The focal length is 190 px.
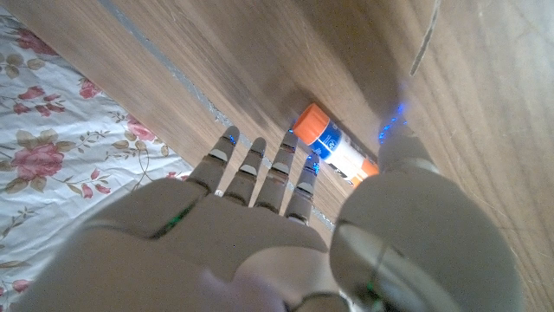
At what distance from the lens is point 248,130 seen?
227 mm

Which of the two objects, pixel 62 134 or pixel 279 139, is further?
pixel 62 134

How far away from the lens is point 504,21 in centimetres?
8.0

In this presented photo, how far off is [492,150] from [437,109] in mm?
42

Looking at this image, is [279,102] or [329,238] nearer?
[279,102]

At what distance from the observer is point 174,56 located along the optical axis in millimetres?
196

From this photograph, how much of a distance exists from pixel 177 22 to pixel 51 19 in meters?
0.254

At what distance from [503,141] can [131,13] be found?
299 mm

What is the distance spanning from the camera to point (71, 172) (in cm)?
33.7

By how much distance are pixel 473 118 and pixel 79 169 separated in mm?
522

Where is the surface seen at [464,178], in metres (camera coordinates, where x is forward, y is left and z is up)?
(0.140, -0.133, -0.010)

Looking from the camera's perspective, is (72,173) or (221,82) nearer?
(221,82)

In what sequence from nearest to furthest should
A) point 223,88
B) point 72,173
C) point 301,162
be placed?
point 223,88 → point 301,162 → point 72,173

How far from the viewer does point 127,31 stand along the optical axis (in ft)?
0.663

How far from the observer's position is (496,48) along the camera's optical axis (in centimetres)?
8.7

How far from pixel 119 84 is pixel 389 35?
37.8cm

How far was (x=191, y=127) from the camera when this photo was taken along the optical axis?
0.970 feet

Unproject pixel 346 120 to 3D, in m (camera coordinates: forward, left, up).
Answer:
(0.152, -0.052, 0.031)

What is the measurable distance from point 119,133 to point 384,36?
1.539 feet

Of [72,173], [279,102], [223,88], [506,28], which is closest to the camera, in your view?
[506,28]

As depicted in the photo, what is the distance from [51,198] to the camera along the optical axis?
1.049 ft

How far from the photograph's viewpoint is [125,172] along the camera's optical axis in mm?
380

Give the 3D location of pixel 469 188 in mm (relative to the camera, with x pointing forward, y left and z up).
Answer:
(144, -141, -18)
